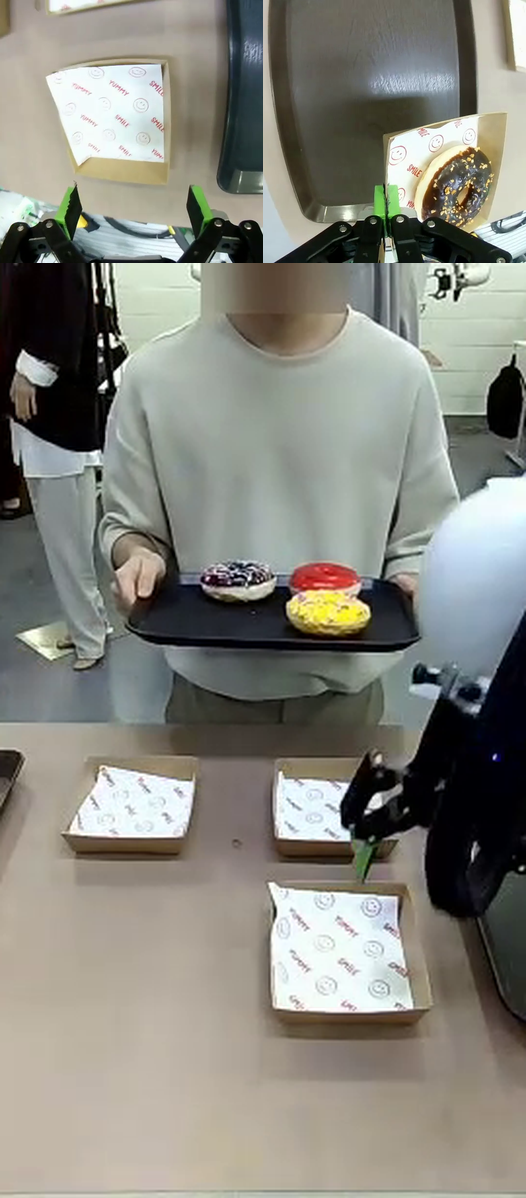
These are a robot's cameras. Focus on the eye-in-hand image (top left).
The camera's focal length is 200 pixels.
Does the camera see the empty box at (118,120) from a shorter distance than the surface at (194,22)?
No
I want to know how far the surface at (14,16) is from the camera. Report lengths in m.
0.22 m
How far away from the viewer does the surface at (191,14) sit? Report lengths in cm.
17 cm
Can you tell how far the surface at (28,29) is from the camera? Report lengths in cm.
22 cm
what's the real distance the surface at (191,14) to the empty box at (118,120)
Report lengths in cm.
15 cm
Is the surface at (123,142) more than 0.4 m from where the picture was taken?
No
